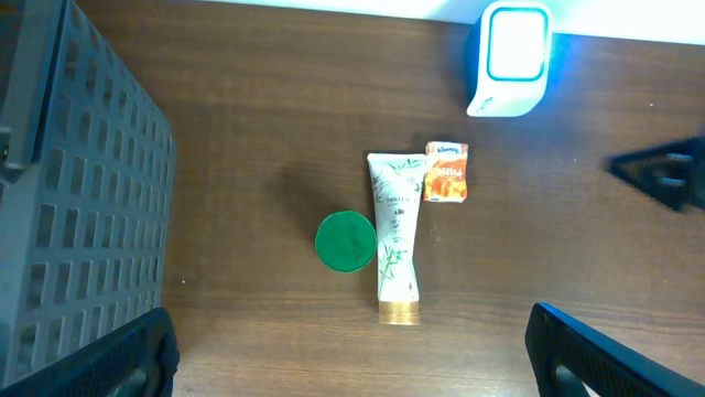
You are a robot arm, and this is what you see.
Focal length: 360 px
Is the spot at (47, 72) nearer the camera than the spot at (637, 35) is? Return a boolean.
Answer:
true
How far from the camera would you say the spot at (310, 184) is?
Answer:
47.3 cm
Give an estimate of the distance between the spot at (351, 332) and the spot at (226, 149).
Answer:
28.7 cm
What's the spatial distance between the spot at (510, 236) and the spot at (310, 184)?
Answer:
27.6 cm
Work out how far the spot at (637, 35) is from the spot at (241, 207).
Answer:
62.5 cm
